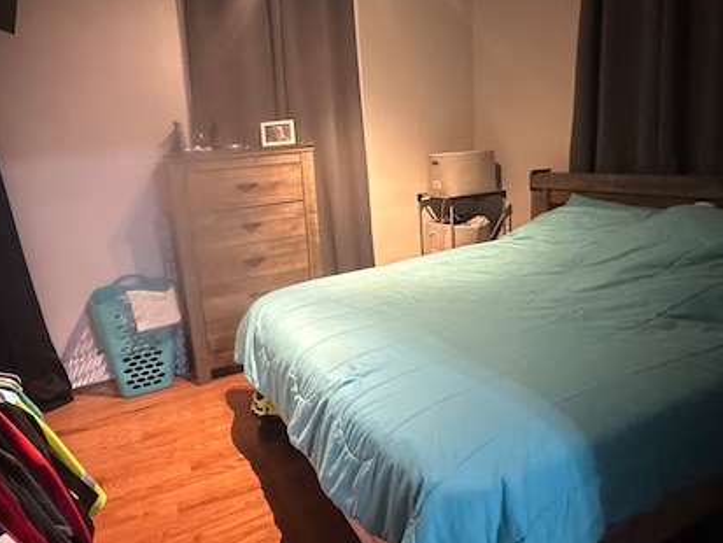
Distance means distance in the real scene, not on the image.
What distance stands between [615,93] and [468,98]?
1119 millimetres

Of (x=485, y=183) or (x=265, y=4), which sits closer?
(x=265, y=4)

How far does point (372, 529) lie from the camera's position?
44.1 inches

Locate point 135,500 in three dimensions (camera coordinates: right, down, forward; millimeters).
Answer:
(-855, 853, 1822)

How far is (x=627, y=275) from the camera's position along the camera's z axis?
1.88 meters

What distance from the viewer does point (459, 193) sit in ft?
10.2

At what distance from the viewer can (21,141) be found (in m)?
2.33

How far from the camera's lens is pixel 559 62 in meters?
2.88

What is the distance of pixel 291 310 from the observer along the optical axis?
180cm

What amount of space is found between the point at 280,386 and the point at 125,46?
81.9 inches

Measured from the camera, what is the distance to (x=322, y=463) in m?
1.30

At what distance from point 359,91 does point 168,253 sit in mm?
1551

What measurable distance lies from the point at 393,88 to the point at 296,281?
4.73 ft

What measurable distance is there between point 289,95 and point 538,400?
2.30 meters

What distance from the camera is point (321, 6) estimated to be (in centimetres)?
281

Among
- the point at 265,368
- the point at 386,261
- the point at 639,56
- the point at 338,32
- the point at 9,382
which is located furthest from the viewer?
the point at 386,261

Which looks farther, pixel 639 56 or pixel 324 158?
pixel 324 158

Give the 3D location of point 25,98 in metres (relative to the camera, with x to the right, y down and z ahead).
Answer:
(-1.75, -0.90, 2.30)

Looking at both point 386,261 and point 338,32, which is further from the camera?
point 386,261

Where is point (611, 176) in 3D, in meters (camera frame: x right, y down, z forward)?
(1.20, -0.48, 2.54)

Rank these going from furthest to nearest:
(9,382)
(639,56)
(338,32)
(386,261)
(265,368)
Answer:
(386,261), (338,32), (639,56), (265,368), (9,382)

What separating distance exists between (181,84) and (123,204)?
758 mm

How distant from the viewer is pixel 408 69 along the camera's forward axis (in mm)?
3225
